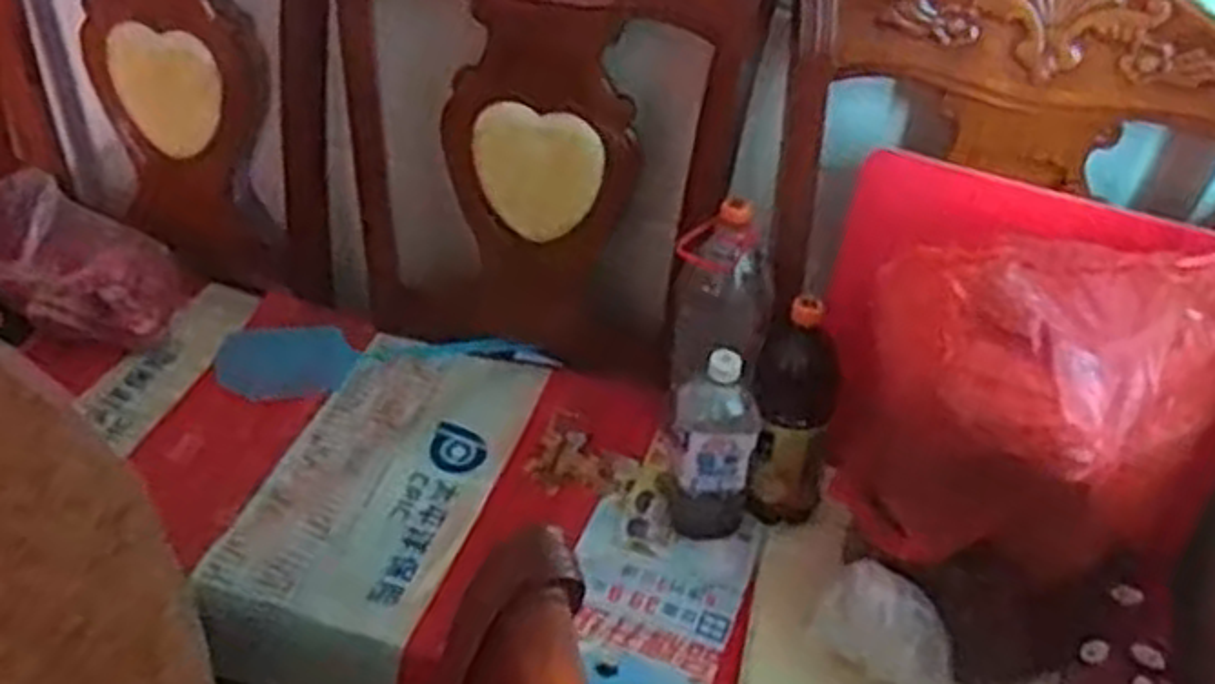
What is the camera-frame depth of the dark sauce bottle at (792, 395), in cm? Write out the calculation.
Opposite edges: (803, 293), (786, 523)
Actual size across the view ~ 23.9 cm
Size in pixels = sqrt((803 - 786)**2 + (523 - 293)**2) = 231 px
Focal length ~ 1160 px
Distance from the camera = focal length * actual size / size in pixels = 1160 * 23.9 / 231 = 120.0 cm
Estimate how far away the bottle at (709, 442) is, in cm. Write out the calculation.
Opposite edges: (717, 347), (714, 539)
Actual size across the view ~ 19.7 cm
Size in pixels = sqrt((717 - 714)**2 + (539 - 347)**2) = 192 px
Distance from the camera = focal length * actual size / size in pixels = 1160 * 19.7 / 192 = 119.0 cm
